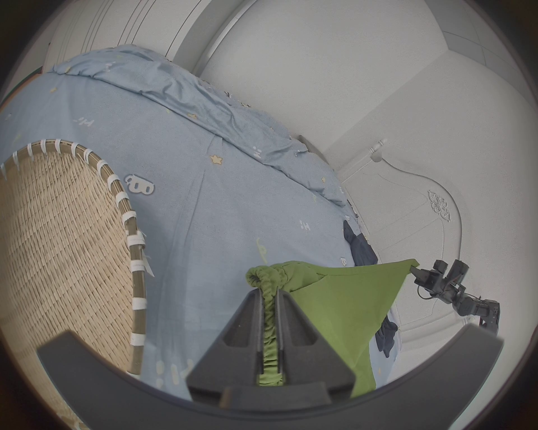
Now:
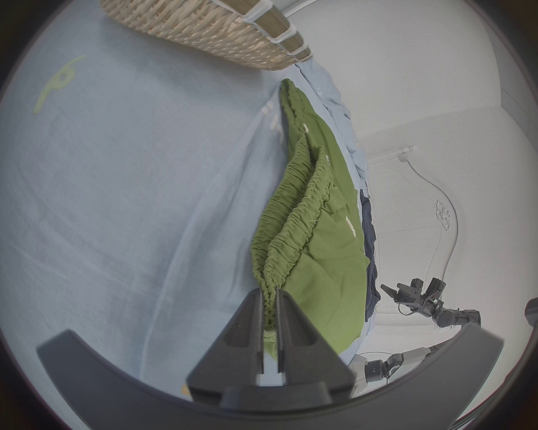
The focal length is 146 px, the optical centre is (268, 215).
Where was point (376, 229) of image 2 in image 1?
[375, 248]
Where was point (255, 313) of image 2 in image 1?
on the gripper
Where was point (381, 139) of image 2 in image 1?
[347, 143]
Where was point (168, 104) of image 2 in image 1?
out of view
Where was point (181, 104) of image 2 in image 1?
out of view
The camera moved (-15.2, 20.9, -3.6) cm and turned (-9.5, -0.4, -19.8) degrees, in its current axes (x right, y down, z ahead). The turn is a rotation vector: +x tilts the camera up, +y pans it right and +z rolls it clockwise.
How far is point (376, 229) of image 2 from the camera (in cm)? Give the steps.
Match in image 1: (375, 248)
Lens distortion: too large to triangulate
Depth by eye ≈ 91.8 cm
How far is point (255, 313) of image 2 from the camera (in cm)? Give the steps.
Match in image 1: it moves with the camera, so can't triangulate
Depth by eye ≈ 6.7 cm
